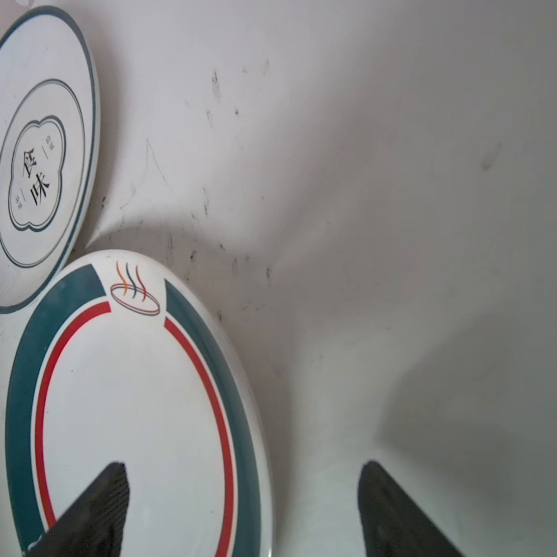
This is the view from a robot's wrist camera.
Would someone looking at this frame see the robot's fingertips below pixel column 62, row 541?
Nope.
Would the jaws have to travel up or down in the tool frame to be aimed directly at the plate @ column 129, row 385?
Go down.
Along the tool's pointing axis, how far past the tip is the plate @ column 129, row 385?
7.2 centimetres or so.
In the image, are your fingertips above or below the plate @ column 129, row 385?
The fingertips appear below the plate @ column 129, row 385 in the image.
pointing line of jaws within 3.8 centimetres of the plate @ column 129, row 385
nope
